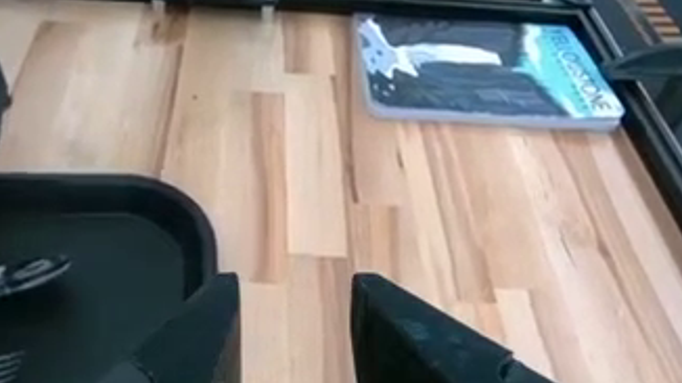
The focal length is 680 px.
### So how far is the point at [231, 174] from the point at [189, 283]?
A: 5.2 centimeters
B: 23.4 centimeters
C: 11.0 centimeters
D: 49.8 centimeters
C

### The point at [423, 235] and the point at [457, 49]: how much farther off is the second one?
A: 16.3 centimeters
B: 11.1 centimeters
A

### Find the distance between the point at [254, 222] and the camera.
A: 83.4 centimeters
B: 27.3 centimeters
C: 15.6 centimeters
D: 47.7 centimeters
D

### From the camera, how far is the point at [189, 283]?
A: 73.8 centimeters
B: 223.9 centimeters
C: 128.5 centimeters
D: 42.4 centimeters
D

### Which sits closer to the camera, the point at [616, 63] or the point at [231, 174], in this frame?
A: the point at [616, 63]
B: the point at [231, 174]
B

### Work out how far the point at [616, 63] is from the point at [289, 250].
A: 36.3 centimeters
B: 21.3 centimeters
A

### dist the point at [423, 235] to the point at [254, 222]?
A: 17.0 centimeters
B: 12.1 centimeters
B

